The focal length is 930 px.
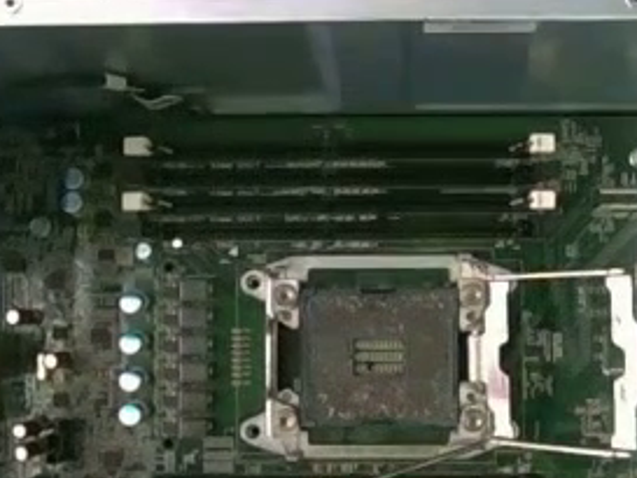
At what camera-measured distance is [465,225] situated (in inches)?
13.58

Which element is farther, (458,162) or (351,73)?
(458,162)

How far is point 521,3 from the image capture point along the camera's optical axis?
0.201 metres

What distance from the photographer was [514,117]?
0.346 m

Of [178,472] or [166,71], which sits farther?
[178,472]

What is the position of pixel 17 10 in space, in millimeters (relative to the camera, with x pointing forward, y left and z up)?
(209, 66, 50)

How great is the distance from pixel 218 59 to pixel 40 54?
0.051m

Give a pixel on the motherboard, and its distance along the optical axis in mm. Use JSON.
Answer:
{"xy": [54, 390], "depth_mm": 353}

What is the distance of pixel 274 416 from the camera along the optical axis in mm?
342

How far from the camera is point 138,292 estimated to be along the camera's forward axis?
35.1cm

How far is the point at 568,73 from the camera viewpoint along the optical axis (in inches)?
11.40

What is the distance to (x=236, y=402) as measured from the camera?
1.142ft

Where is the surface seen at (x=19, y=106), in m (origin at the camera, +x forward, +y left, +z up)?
(0.332, 0.104, 0.046)

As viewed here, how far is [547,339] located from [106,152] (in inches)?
7.12

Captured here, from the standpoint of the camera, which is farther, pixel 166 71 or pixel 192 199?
pixel 192 199

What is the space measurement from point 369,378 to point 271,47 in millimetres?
134

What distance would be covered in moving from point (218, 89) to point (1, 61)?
7.8 centimetres

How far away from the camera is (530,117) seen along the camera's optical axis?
0.346 m
